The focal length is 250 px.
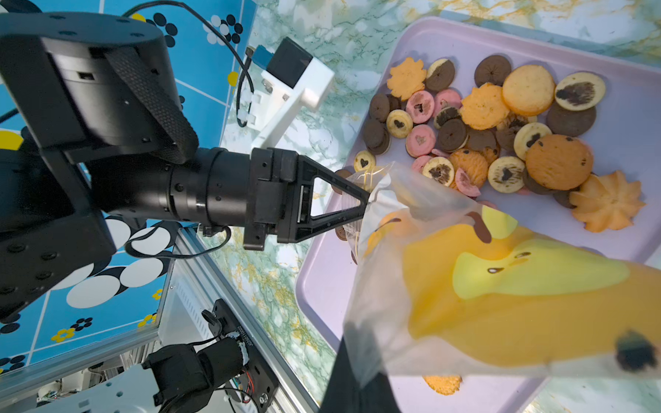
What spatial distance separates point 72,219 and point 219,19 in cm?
45.5

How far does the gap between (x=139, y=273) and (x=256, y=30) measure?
57.1 cm

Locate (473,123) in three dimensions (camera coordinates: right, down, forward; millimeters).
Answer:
(134, -72, 218)

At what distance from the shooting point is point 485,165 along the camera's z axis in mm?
217

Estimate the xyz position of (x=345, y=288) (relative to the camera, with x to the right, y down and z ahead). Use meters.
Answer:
(0.022, 0.101, 0.332)

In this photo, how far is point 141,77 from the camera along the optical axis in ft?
0.459

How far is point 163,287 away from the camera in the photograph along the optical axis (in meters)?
0.687

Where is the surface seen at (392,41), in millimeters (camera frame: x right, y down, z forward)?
(76, -186, 286)

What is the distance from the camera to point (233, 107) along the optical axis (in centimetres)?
50.5

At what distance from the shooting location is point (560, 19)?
0.192m

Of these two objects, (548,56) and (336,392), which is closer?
(336,392)

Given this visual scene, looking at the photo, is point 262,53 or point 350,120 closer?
point 262,53

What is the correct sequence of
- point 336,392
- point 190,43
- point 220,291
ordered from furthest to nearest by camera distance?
1. point 220,291
2. point 190,43
3. point 336,392

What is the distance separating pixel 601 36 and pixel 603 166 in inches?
3.89

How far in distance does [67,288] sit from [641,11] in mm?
890

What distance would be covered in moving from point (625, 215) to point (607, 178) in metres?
0.028

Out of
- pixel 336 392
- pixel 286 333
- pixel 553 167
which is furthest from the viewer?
pixel 286 333

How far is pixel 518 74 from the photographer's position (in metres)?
0.200

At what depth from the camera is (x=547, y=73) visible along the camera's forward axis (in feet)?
0.626

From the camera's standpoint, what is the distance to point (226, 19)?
0.468 metres

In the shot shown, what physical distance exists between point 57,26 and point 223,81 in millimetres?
420

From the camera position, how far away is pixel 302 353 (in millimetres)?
391

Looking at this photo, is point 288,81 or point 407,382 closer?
point 288,81
